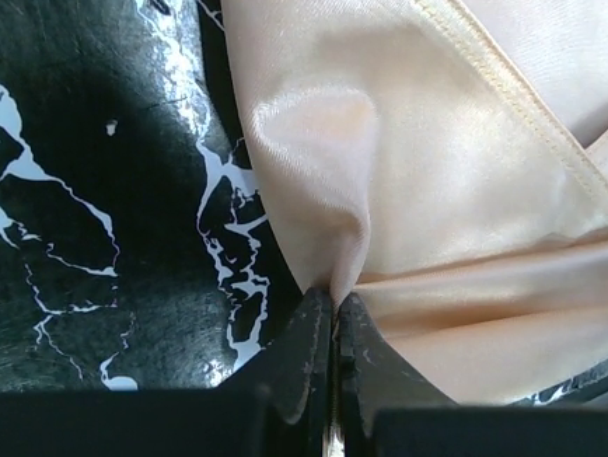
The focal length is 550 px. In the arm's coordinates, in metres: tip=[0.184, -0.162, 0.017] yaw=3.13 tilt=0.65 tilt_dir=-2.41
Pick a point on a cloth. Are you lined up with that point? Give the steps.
Cloth: pixel (514, 97)
Going straight down, the gripper lands at: (339, 303)
Offset right in the picture ≈ 0.058 m
Offset up in the picture ≈ 0.050 m
Picture right, in the arm's axes = (cos(yaw), sin(yaw)) = (cos(3.13), sin(3.13)) = (-1.000, 0.012)
Picture up, in the arm's axes = (-sin(yaw), cos(yaw)) = (-0.012, -1.000)
Move = offset right × picture right + offset up × picture up = 0.058 × (-1.000, 0.012) + 0.050 × (-0.012, -1.000) = (-0.059, -0.049) m
New position = tip + move = (0.184, -0.162) + (-0.059, -0.049) = (0.125, -0.211) m
Length of the move = √((-0.059)² + (-0.049)²) = 0.077 m
Lined up (within 0.02 m)? 0.077 ≥ 0.02, so no
